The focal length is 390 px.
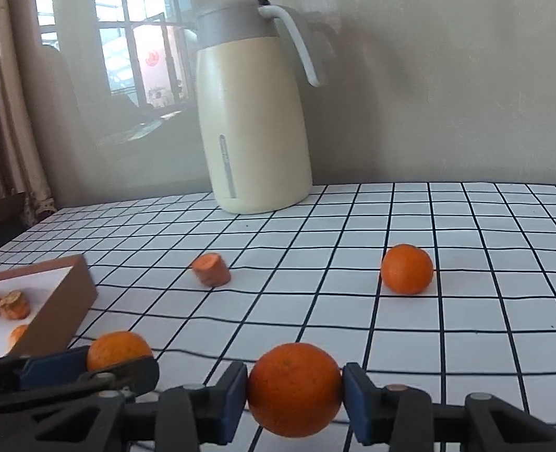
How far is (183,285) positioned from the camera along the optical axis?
1.143 ft

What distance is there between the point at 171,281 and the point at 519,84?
50.4cm

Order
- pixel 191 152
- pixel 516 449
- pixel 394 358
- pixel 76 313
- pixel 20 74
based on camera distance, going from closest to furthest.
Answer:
pixel 516 449
pixel 394 358
pixel 76 313
pixel 191 152
pixel 20 74

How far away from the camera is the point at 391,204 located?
0.447 metres

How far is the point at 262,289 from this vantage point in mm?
320

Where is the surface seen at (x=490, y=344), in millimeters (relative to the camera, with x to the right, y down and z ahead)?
(132, 70, 208)

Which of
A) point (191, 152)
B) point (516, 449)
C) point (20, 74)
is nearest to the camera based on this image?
point (516, 449)

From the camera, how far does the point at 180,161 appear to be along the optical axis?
653 millimetres

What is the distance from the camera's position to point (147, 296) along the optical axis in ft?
1.117

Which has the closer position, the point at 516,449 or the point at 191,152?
the point at 516,449

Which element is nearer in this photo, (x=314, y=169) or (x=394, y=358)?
(x=394, y=358)

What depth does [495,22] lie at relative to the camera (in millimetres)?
416

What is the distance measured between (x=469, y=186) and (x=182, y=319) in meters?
0.392

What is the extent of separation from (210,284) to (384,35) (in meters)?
0.402

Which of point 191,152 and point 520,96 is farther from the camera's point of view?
point 191,152

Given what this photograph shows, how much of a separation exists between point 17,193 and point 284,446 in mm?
810

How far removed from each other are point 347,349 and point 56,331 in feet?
0.740

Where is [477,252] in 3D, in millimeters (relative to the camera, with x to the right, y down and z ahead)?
(177, 19, 314)

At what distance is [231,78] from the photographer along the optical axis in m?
0.431

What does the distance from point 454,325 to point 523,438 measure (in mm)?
184

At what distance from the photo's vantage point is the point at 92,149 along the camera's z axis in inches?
27.88

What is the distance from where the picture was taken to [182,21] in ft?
1.828

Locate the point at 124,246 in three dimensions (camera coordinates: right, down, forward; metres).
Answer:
(-0.194, 0.022, 0.468)
